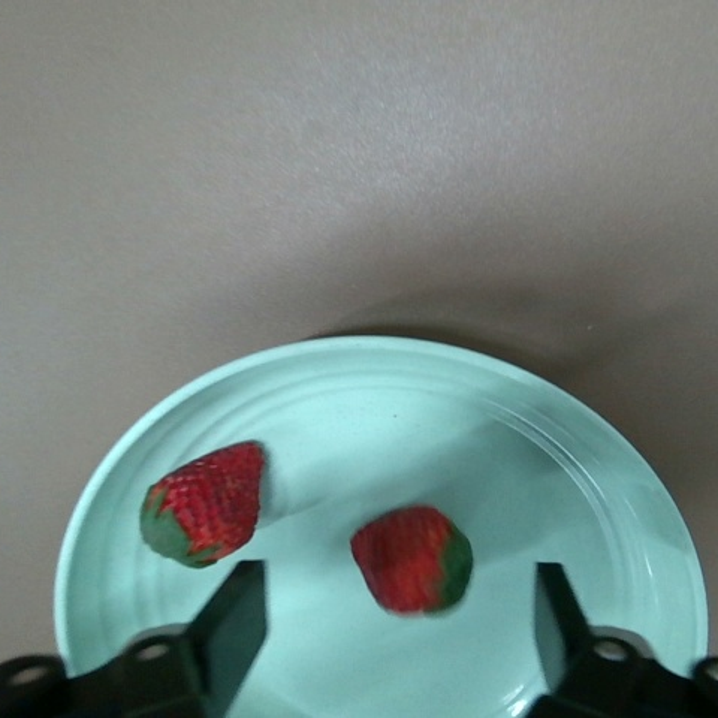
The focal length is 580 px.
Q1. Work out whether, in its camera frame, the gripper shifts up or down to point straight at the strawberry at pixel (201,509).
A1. up

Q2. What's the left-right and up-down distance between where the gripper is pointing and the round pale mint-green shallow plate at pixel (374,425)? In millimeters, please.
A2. left: 9; up: 42

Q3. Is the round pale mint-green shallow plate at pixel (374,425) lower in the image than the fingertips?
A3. no

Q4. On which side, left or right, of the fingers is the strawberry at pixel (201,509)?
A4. left

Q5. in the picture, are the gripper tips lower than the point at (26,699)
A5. no

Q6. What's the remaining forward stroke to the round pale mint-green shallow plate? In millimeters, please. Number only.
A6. 20

